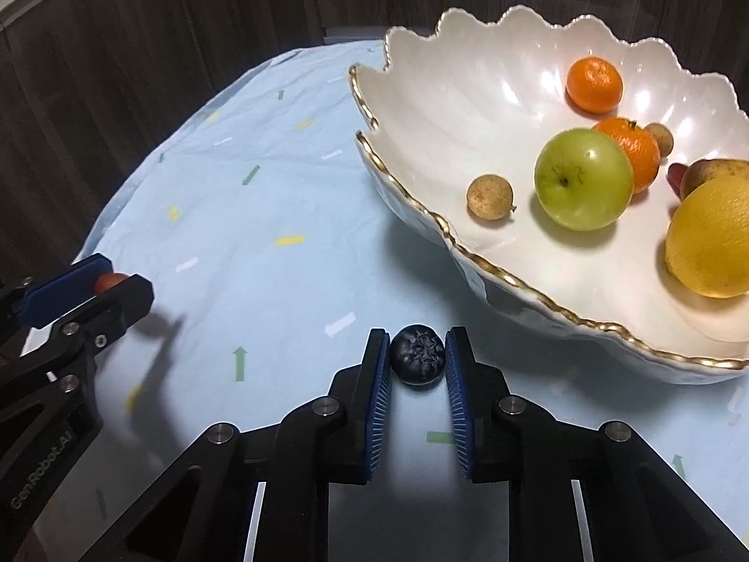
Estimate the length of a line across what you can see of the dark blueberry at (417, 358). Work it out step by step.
True size ≈ 2.4 cm
Edge pixels: (417, 324), (417, 389)
Size in pixels = 389 - 324 = 65 px
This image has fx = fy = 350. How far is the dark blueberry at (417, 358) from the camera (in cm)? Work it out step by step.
Distance = focal length * true size / size in pixels = 350 * 2.4 / 65 = 12.9 cm
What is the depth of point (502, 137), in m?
0.216
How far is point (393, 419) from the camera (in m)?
0.119
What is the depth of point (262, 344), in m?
0.137
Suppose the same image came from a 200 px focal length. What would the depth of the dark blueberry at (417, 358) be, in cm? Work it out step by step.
Distance = focal length * true size / size in pixels = 200 * 2.4 / 65 = 7.4 cm
